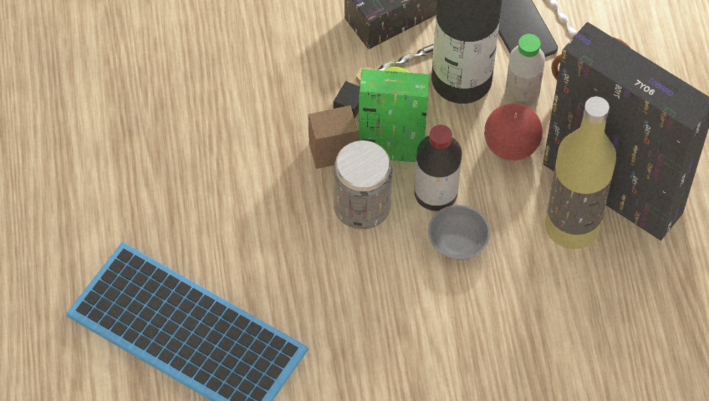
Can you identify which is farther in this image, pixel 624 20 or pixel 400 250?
pixel 624 20

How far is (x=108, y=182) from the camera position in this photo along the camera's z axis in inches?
110.07

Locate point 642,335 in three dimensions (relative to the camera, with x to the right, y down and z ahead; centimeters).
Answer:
(38.6, 18.1, 268.3)

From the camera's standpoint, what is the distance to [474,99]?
9.394ft

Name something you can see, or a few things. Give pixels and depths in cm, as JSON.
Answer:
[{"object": "bottle", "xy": [525, 71], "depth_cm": 278.6}]

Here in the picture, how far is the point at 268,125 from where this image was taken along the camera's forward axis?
2.85 m

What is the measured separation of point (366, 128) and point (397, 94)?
9.8 cm

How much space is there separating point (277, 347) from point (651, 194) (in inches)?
21.27

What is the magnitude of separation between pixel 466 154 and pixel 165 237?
1.443ft

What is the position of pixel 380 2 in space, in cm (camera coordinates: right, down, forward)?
(3.8, -28.4, 287.0)

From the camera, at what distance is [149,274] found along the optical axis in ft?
8.87

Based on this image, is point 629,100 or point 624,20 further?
point 624,20

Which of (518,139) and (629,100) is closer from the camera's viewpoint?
(629,100)

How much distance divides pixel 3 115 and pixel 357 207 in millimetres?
540

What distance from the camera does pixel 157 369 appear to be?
2.65 m

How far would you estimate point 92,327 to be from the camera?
2668 millimetres

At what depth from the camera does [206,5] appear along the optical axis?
116.12 inches

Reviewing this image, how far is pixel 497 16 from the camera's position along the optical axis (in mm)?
2715
